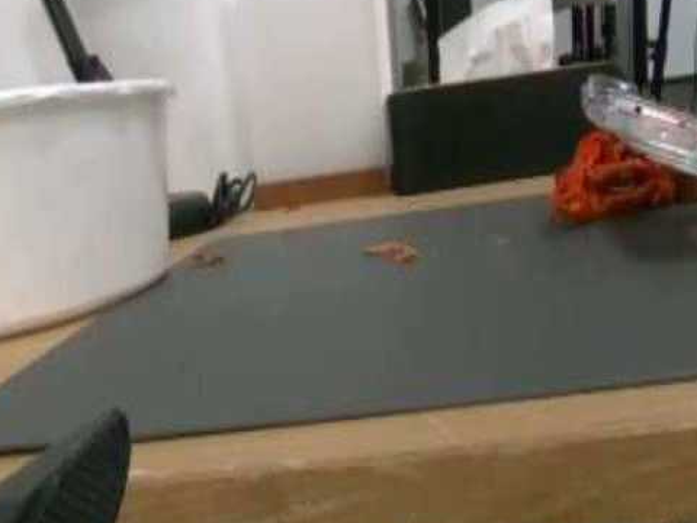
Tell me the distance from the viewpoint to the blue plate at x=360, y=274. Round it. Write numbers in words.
Not in view.
How far is the trash at x=606, y=182 from me, looking through this camera? Round it. Write numbers in words.
Forty-six centimetres.
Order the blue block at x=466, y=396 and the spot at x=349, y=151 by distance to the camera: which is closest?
Not in this picture.
